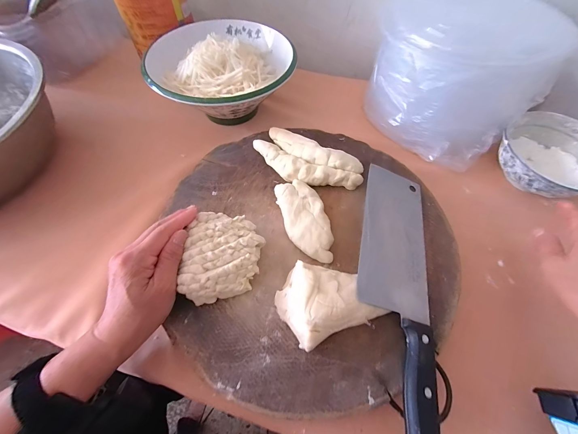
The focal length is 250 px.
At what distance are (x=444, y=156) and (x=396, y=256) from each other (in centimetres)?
22.6

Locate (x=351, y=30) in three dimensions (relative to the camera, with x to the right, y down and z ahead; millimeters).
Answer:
(130, -389, 532)

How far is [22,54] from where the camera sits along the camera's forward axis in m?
0.39

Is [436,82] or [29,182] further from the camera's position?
[29,182]

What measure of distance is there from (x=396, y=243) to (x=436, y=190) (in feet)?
0.56

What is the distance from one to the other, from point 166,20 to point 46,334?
1.691 feet

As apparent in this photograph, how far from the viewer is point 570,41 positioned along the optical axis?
0.31 metres

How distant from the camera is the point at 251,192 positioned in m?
0.34

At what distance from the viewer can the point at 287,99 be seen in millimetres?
563

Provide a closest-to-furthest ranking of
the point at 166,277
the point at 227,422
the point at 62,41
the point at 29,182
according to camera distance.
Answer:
the point at 166,277 < the point at 29,182 < the point at 62,41 < the point at 227,422

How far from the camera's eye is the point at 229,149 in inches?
15.06

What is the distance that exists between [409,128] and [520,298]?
0.887 ft

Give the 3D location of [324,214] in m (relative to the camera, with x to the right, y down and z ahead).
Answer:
(0.042, -0.003, 0.305)

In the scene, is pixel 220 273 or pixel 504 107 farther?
pixel 504 107

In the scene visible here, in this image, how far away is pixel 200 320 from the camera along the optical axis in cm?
25.8

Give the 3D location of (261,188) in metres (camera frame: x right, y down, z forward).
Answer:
(-0.038, -0.039, 0.345)

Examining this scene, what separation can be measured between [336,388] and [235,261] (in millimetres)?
148

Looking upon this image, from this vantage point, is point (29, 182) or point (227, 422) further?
point (227, 422)

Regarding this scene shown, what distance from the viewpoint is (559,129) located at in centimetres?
39.5

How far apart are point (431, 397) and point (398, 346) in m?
0.05

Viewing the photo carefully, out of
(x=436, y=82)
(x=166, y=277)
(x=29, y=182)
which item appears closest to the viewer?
(x=166, y=277)

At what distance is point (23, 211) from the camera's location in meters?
0.37

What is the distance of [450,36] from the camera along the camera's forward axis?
0.35m
